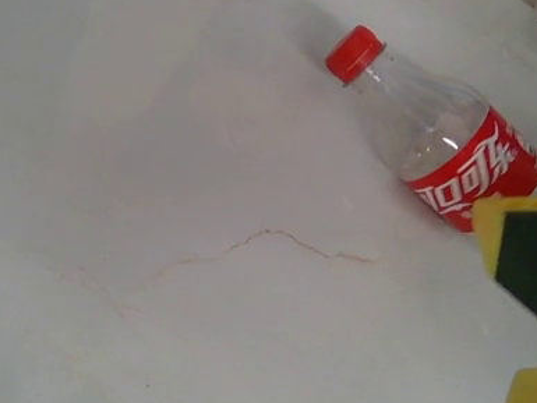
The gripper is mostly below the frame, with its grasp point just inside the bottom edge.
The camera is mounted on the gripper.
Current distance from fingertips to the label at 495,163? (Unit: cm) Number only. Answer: 25
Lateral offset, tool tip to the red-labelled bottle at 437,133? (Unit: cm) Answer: 11 right
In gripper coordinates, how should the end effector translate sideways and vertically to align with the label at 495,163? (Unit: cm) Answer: 14 right; 4 down
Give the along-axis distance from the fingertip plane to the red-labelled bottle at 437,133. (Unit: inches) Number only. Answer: 8
